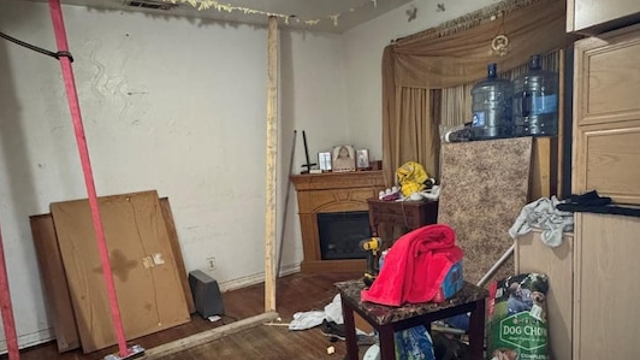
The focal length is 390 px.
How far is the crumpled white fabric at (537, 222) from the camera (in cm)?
208.4
